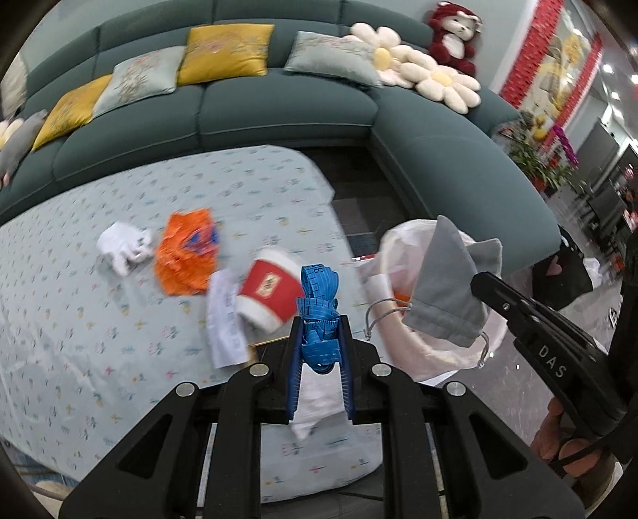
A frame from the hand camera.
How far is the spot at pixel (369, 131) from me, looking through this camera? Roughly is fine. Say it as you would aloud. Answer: Thirty-six inches
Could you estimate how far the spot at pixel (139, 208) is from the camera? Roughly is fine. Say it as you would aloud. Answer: Thirteen inches
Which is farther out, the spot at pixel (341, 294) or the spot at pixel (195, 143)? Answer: The spot at pixel (195, 143)
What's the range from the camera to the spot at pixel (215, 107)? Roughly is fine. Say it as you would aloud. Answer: Twenty-seven inches
